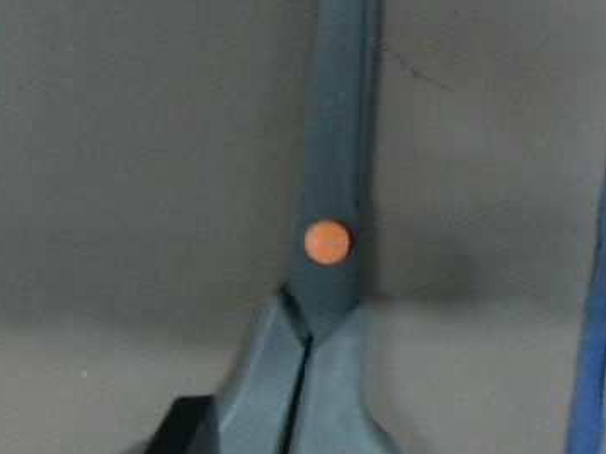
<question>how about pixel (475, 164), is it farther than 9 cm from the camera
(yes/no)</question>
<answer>Yes</answer>
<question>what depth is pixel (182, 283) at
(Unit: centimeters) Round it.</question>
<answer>19 cm</answer>
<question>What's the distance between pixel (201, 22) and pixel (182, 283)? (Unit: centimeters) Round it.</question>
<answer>6 cm</answer>
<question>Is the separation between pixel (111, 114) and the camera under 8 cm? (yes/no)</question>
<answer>No</answer>
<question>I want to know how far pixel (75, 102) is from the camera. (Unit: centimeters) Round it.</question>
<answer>18 cm</answer>
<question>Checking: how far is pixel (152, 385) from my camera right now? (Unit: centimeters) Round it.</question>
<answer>20 cm</answer>
